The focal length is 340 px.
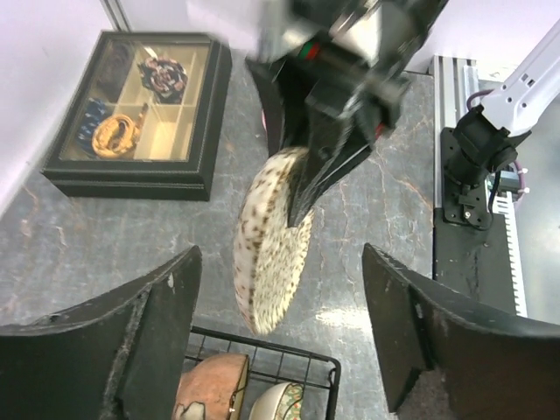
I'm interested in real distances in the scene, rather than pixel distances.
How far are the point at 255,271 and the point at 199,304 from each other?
348 millimetres

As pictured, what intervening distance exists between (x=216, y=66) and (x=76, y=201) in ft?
1.114

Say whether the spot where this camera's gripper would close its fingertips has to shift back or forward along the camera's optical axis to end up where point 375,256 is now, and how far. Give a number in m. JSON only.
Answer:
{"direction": "back", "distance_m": 0.021}

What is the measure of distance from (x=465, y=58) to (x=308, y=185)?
0.717m

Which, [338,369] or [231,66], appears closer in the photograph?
[338,369]

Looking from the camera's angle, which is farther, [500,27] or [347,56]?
[500,27]

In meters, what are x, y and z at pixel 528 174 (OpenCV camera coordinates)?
(0.434, -0.066, 0.604)

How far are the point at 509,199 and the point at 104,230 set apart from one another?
2.220 feet

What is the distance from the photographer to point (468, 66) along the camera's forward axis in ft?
2.378

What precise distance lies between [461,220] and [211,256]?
0.403 metres

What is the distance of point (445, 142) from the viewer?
619 millimetres

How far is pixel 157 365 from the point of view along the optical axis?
0.099 metres

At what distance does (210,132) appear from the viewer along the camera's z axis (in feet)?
1.878

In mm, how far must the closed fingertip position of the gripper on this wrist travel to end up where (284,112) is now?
80

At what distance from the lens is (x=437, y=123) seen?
652 millimetres

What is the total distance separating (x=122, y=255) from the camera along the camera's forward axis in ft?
1.744

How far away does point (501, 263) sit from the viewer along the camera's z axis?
52.0 cm

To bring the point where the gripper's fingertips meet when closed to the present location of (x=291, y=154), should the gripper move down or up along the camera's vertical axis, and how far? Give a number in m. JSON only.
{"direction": "up", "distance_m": 0.050}

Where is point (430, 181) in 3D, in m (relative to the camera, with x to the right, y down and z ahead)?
(0.254, -0.052, 0.595)

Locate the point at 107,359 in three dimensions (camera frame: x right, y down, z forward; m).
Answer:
(-0.037, 0.031, 0.071)

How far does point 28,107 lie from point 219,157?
0.361 m

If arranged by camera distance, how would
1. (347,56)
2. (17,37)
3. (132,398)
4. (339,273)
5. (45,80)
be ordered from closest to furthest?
(132,398), (347,56), (339,273), (17,37), (45,80)

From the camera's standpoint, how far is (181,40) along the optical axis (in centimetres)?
66.2

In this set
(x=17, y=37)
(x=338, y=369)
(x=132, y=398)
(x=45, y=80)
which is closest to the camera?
(x=132, y=398)

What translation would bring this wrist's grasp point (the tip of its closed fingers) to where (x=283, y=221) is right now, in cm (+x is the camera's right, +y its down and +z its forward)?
(0.0, -1.1, 8.8)

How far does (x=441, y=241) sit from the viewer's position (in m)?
0.540
